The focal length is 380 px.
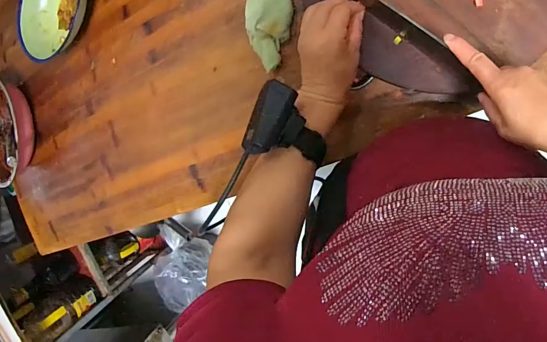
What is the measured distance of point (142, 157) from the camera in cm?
57.2

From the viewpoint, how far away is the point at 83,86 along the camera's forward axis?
1.897 ft

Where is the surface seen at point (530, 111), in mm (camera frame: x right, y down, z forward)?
(206, -44, 252)

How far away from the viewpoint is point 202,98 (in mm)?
519

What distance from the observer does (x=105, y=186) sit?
608 millimetres

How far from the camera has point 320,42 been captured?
365 millimetres

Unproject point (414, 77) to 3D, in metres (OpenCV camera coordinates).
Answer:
(0.158, -0.106, 0.398)

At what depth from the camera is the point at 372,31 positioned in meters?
0.40

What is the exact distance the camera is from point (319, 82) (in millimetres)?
382

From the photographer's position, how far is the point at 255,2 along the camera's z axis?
0.43 m

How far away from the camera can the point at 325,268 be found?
0.674 feet

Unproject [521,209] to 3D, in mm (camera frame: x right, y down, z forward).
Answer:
(134, 26, 176)
